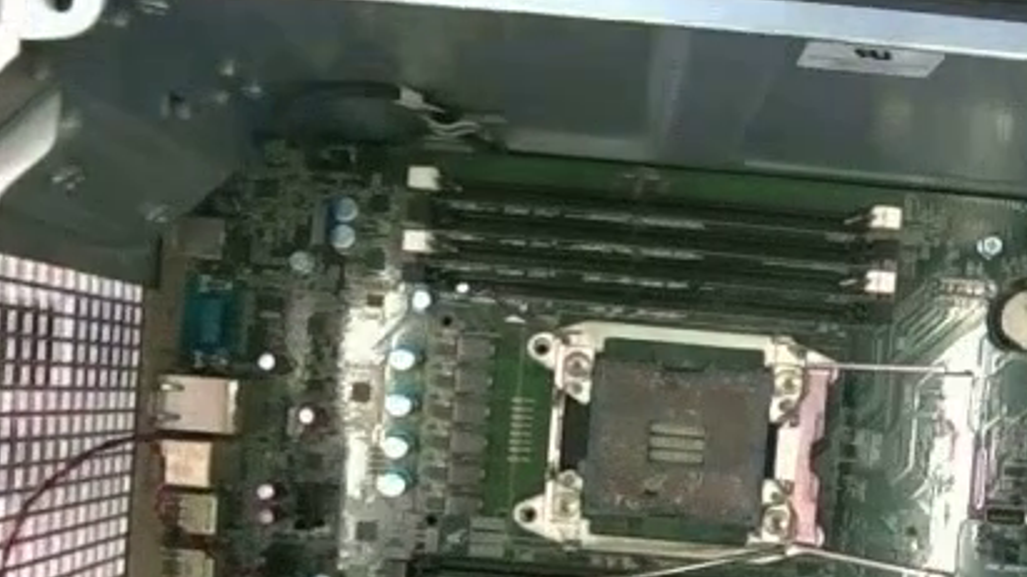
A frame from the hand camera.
For a two-finger grasp, how wide is the cpu socket at (683, 430), in millimetres? A rough figure will do. Say it as you would aloud.
eighty-six millimetres
Say the depth of the cpu socket at (683, 430). Answer in millimetres. A rough figure will do. Say it as you would aloud.
three hundred twenty-nine millimetres
